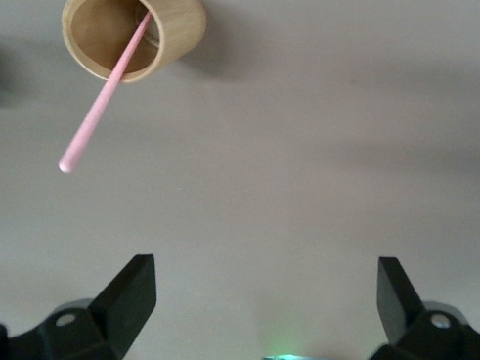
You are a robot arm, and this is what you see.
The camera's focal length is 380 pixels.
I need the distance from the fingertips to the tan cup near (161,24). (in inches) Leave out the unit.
8.7
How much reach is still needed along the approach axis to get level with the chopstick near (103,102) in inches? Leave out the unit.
5.4
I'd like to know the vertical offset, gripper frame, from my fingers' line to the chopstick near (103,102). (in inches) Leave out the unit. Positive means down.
-2.5
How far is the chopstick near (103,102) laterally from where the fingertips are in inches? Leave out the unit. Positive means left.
5.4
